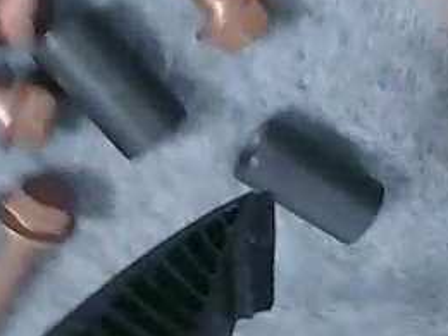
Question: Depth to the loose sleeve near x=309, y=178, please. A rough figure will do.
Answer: 19cm.

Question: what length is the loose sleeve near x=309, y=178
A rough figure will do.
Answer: Estimated 4cm.

